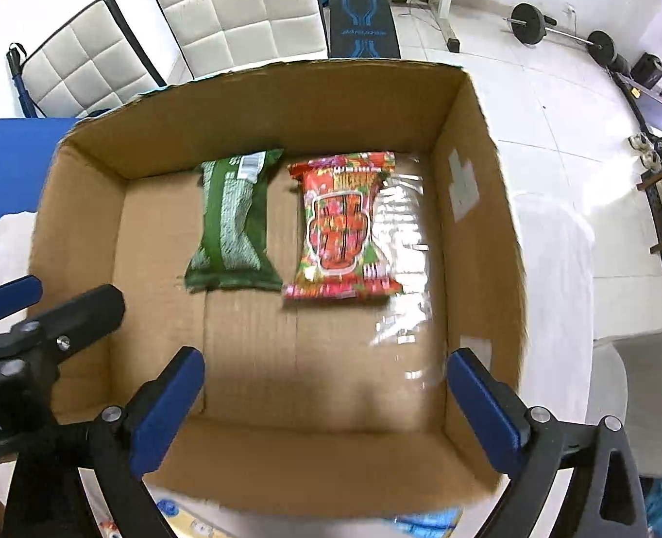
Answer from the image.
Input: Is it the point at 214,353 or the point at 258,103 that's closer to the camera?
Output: The point at 258,103.
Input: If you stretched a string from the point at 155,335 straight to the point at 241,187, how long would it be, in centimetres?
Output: 18.4 centimeters.
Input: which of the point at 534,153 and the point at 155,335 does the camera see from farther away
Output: The point at 534,153.
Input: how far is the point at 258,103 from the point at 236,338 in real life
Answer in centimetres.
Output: 21.7 centimeters.
